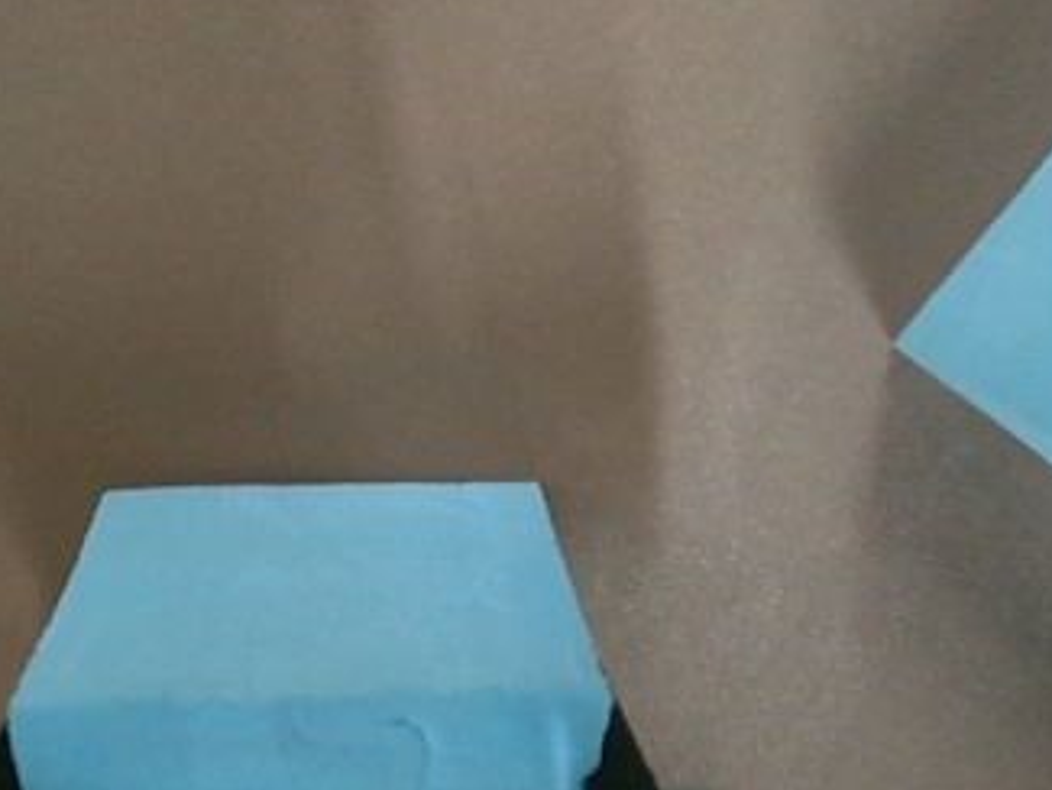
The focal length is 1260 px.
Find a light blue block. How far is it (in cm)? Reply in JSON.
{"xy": [312, 710], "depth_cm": 12.3}
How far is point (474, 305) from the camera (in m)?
0.175
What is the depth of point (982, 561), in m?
0.178
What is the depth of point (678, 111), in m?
0.170
